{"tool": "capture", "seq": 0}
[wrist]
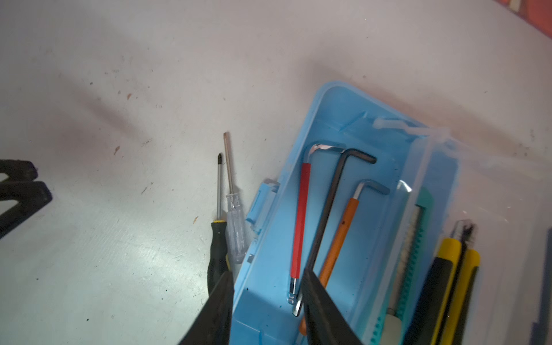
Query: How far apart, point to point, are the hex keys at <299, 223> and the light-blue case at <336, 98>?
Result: 13.6 cm.
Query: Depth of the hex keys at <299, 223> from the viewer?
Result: 22.9 cm.
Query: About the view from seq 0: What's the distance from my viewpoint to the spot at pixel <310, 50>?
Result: 26.3 cm.
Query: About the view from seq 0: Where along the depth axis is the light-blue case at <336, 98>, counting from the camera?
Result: 19.9 cm.
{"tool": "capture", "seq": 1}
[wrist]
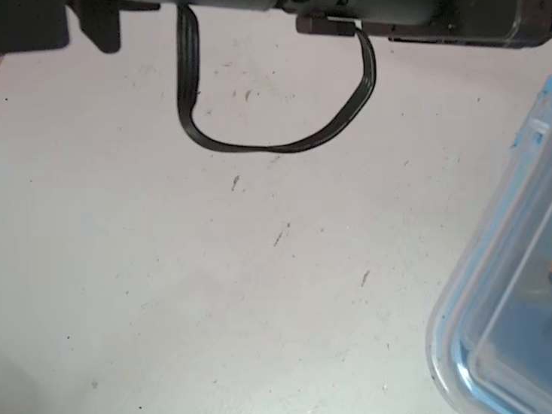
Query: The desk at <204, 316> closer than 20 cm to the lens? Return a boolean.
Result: False
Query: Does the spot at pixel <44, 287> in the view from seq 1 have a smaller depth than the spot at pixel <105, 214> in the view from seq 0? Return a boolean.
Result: False
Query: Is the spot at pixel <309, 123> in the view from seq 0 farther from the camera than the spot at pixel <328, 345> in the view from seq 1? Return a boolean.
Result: False
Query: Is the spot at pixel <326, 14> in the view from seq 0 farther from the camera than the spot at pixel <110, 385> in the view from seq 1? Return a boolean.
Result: False
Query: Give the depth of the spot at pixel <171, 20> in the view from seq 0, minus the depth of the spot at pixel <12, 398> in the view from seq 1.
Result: -19.4 cm.
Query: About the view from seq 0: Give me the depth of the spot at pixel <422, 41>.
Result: 27.9 cm.
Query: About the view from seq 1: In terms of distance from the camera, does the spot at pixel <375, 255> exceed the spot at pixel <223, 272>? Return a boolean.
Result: False
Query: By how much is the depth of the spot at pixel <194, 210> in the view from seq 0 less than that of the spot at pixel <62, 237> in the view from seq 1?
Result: 23.2 cm.
